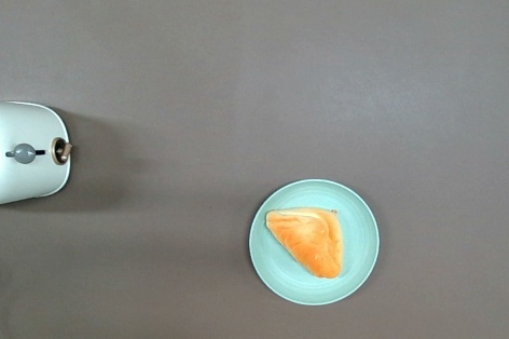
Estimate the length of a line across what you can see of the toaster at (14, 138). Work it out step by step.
Physical span ≈ 13.0 cm
Opposite edges: (14, 102), (14, 201)
Apparent span = 201 - 102 = 99 px
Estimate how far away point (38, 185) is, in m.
0.558
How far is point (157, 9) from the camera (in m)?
0.600
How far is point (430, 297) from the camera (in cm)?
68.4
